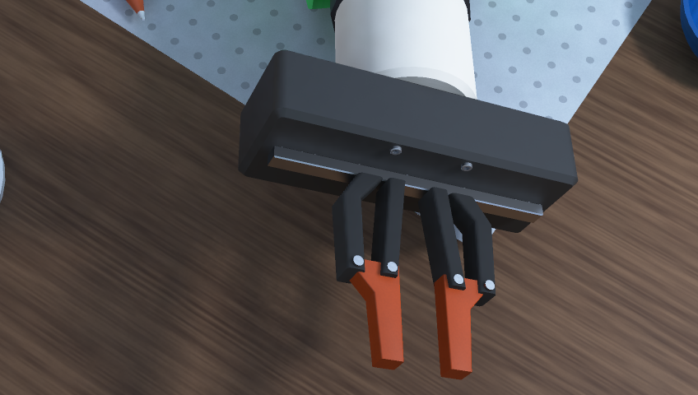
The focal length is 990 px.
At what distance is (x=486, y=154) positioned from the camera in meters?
0.426

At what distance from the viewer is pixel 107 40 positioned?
1.801 feet

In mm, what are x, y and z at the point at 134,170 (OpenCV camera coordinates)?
(-112, -14, 514)

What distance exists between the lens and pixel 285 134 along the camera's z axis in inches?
15.94

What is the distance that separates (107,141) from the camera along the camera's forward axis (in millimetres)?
521

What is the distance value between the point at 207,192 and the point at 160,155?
1.31 inches

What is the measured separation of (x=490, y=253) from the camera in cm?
42.6

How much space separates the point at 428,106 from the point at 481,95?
0.129 meters

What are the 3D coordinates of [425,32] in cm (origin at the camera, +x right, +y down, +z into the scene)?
(3.4, -7.4, 44.0)

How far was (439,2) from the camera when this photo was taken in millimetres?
454

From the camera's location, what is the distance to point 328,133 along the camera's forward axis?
40.5 centimetres

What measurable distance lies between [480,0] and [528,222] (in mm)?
167

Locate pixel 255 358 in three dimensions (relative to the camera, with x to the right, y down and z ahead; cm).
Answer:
(-4.5, 7.7, 47.3)

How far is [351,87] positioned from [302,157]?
36mm

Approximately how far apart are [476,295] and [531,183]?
61 mm

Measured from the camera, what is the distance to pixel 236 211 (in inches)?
19.97

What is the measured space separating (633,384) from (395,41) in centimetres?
20.4

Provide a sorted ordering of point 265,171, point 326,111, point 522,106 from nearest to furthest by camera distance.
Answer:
point 326,111 < point 265,171 < point 522,106

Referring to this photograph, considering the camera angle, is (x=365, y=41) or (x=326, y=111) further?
(x=365, y=41)

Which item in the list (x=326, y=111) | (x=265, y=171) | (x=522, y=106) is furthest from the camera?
(x=522, y=106)

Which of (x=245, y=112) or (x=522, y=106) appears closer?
(x=245, y=112)

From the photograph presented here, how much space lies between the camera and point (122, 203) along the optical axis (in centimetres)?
50.5
